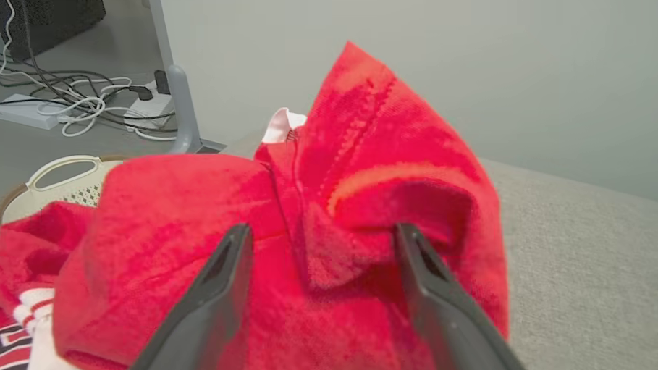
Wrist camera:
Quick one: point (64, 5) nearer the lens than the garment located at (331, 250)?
no
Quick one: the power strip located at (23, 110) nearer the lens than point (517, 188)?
no
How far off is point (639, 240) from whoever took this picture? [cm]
About 25.2 cm.
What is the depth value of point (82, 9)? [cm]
It's roughly 150.3 cm from the lens.
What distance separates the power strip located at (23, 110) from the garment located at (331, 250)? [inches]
The distance is about 50.3 in.
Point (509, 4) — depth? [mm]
Approximately 478 mm.
